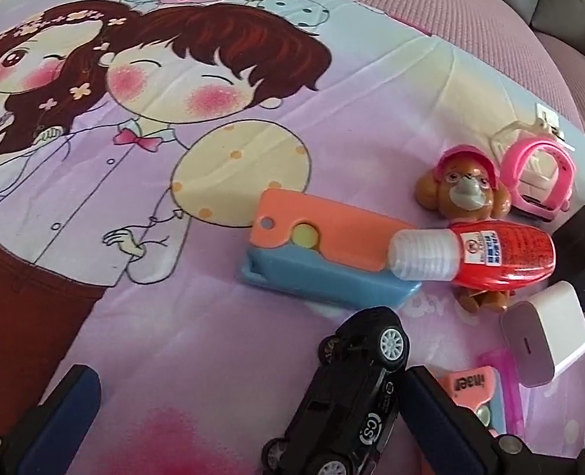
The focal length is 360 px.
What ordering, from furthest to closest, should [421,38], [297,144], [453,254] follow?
[421,38], [297,144], [453,254]

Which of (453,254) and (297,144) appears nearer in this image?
(453,254)

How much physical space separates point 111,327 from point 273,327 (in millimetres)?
60

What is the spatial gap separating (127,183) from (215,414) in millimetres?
107

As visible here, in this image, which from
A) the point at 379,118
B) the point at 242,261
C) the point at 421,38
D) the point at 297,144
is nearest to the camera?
the point at 242,261

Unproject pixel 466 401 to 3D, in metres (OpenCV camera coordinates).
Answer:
(0.066, 0.058, 0.111)

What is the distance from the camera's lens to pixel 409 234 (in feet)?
0.404

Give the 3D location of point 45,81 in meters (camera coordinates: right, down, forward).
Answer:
(-0.150, -0.104, 0.170)

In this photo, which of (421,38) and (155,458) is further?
(421,38)

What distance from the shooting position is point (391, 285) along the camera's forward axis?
12.9 cm

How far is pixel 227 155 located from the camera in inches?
6.54

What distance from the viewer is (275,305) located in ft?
0.440

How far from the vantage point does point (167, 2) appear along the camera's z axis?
0.748 feet

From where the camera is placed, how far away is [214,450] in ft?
0.338

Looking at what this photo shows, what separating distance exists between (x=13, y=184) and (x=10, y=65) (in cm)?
12.0

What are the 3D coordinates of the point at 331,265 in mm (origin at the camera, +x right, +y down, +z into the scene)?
(14, 10, 129)

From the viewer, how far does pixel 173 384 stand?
4.39 inches

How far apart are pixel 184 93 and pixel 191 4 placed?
11.8 centimetres

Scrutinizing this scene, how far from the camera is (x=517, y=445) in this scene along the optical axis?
65mm

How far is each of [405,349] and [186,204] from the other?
10.6 cm

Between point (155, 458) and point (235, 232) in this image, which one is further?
point (235, 232)

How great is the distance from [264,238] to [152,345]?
0.056 metres

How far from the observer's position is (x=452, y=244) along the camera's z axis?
11.9cm
